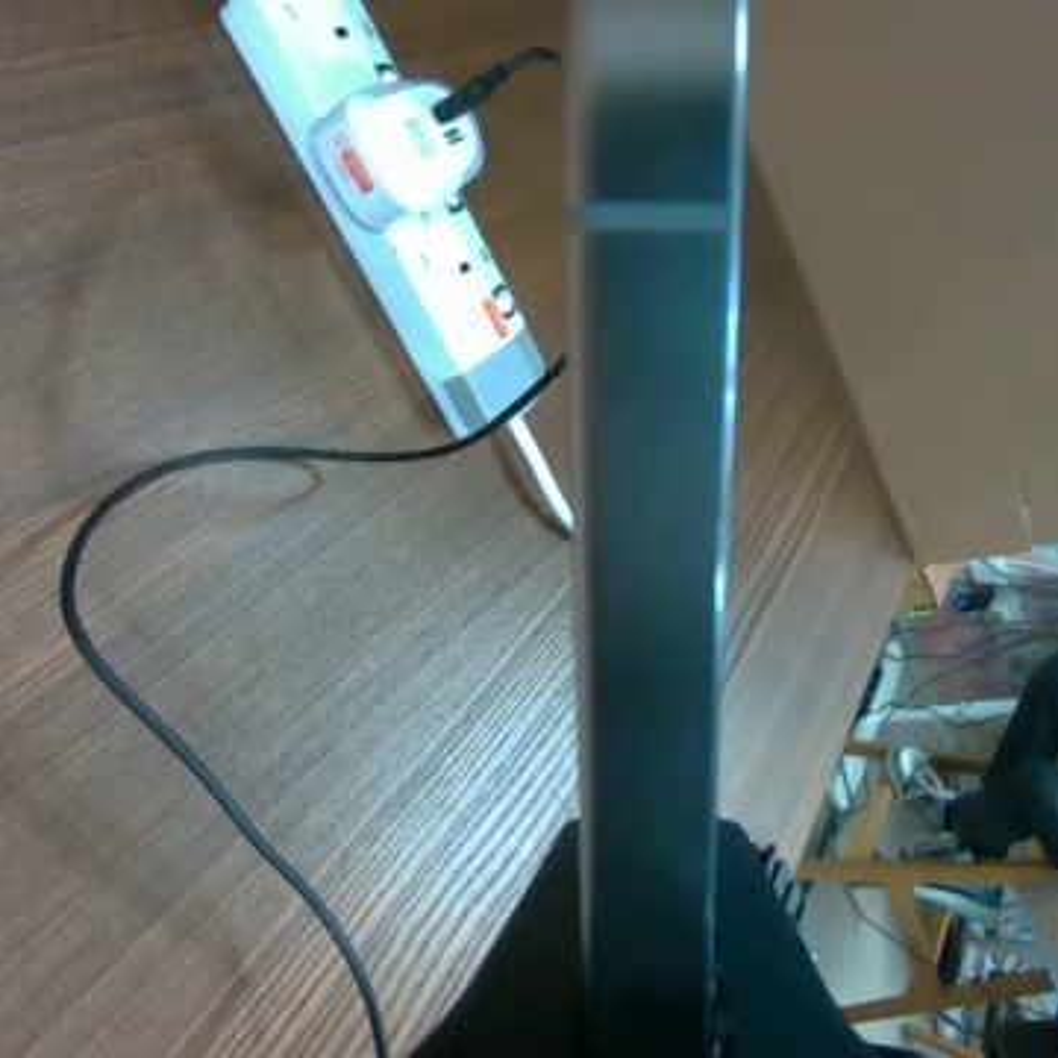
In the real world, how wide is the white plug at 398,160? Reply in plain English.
The white plug at 398,160 measures 5.0 centimetres across.
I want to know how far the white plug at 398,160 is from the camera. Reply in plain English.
The white plug at 398,160 has a depth from the camera of 37.7 centimetres.
